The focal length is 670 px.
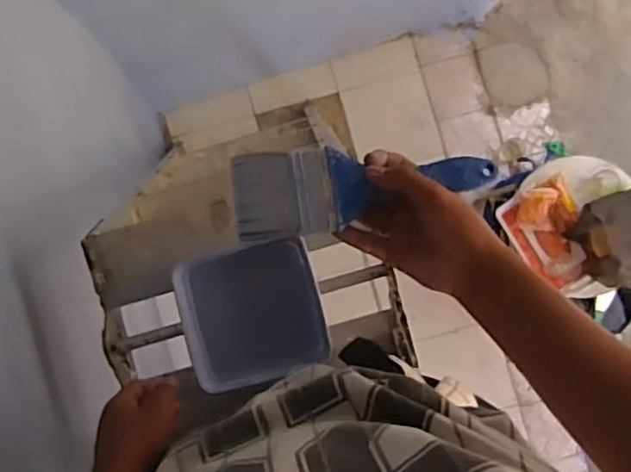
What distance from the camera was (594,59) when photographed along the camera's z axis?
7.026 ft

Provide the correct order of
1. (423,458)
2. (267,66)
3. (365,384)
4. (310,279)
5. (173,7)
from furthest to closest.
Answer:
(267,66) > (173,7) > (310,279) > (365,384) > (423,458)

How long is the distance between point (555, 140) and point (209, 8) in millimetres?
1165

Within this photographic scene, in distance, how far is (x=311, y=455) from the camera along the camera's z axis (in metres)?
0.370

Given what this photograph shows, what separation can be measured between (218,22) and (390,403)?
1.465 meters

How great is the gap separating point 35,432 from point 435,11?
1591 mm

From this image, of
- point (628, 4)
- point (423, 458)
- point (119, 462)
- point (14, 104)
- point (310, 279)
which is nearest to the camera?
point (423, 458)

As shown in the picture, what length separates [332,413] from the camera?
433 mm

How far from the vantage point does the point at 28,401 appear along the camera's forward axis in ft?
2.465

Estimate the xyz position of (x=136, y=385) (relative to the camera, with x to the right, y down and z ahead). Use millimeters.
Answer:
(-172, 144, 640)

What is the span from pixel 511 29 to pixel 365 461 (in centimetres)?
205.0

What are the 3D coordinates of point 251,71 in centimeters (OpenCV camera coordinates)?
(-18.5, -47.2, 191.4)

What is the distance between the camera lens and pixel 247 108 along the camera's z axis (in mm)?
2014

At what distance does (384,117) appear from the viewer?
2.099 m

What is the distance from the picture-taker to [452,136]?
2.127 meters

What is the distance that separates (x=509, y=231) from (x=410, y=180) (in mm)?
1281

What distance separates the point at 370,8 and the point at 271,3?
0.273 meters

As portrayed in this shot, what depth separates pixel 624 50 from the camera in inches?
84.71

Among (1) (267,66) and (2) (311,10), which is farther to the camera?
(1) (267,66)

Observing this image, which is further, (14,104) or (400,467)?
(14,104)

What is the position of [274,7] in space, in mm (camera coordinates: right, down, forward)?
(-103, -576, 1677)

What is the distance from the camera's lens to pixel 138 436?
22.63 inches
